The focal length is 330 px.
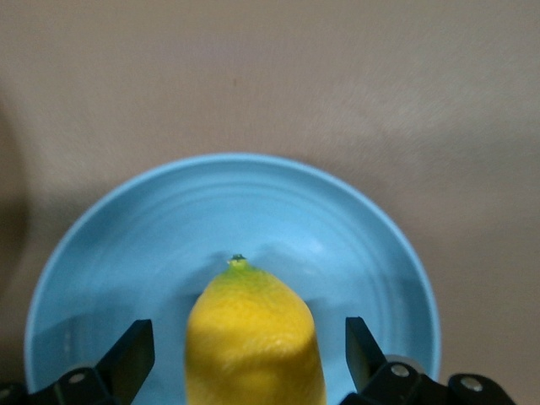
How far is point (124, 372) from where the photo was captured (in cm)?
11.8

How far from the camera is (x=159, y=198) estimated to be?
158 millimetres

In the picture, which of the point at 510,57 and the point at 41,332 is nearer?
the point at 41,332

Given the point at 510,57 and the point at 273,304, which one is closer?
the point at 273,304

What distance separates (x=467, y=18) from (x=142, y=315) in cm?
23.2

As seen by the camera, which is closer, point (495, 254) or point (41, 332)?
point (41, 332)

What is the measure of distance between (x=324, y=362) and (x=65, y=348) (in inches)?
5.20

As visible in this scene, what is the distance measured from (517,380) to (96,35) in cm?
30.8

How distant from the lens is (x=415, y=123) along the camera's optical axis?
176mm

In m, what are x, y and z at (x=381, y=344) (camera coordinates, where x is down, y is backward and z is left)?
(0.075, -0.173, -0.058)

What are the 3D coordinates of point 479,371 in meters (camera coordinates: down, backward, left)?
(0.101, -0.195, -0.125)

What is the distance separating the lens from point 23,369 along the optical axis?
7.14 inches

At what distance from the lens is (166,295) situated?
0.17 meters

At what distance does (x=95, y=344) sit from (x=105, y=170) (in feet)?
0.29

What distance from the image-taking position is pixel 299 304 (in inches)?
5.76

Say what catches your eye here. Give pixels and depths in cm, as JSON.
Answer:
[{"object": "lemon", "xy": [254, 338], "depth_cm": 12.8}, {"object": "blue plate", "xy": [229, 212], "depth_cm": 16.6}]

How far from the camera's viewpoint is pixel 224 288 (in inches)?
5.67

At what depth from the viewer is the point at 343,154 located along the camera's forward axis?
0.582 ft
